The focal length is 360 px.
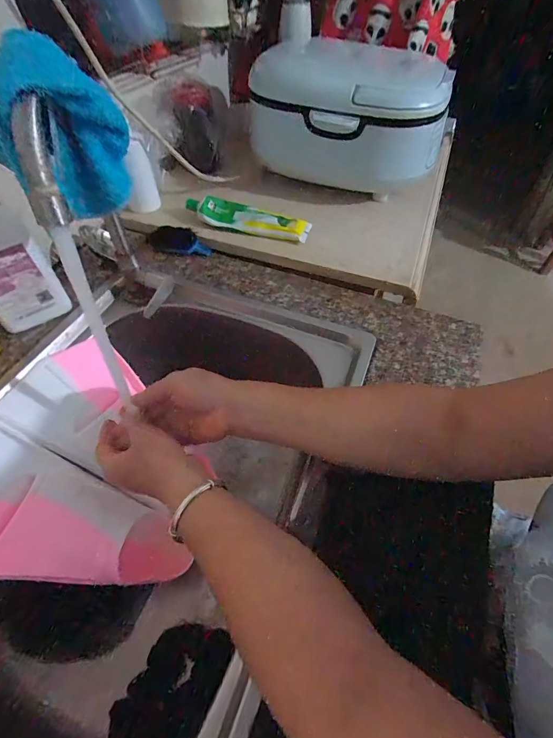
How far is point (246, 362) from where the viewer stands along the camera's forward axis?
49.2 centimetres

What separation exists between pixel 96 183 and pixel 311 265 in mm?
301

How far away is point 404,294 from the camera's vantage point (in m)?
0.498

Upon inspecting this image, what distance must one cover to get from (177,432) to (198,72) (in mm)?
782

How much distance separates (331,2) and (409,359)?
2.344 ft

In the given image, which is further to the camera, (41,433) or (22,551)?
(41,433)

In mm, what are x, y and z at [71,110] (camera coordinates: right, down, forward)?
(-146, -186, 272)

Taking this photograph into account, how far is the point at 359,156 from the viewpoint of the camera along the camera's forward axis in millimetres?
563

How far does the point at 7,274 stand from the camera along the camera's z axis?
16.38 inches

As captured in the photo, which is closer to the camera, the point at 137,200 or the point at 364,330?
the point at 364,330

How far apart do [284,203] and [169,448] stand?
48.4 centimetres

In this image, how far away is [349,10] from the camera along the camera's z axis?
67.2cm

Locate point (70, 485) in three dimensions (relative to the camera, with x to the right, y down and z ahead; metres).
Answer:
(-0.225, 0.131, 0.406)

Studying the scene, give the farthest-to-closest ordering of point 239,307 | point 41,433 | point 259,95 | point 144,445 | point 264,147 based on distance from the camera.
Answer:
point 264,147, point 259,95, point 239,307, point 41,433, point 144,445

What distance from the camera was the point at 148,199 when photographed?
1.966 feet

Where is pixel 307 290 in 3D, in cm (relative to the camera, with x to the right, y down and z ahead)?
(4.7, -11.2, 51.6)

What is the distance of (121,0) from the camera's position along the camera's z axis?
479mm

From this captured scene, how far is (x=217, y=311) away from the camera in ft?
1.651

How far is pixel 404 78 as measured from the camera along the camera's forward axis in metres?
0.513

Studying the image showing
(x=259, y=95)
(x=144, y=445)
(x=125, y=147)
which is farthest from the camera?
(x=259, y=95)

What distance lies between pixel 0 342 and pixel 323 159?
0.526 meters

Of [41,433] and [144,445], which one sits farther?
[41,433]

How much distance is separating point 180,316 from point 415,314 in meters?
0.327
